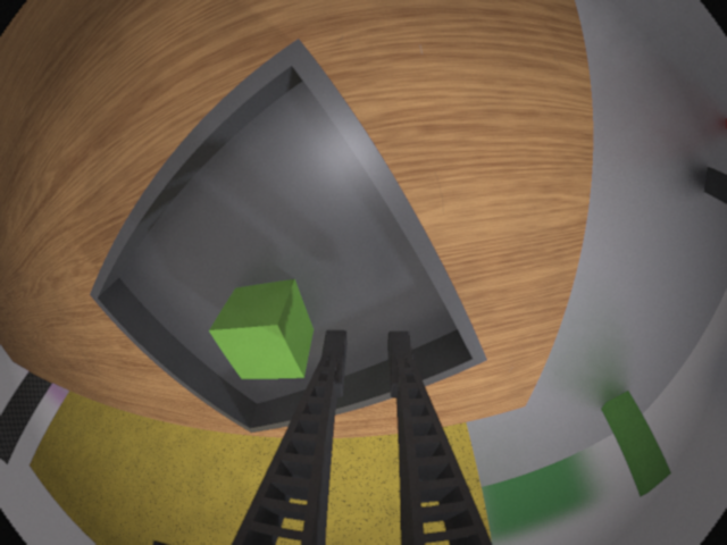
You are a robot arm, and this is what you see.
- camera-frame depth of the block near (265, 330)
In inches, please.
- It's 3.8 in away.
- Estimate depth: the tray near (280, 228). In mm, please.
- Roughly 110 mm from the viewpoint.
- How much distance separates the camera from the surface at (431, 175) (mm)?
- The depth is 101 mm.
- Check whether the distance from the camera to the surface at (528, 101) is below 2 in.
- Nope.
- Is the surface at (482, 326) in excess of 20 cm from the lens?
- Nope.
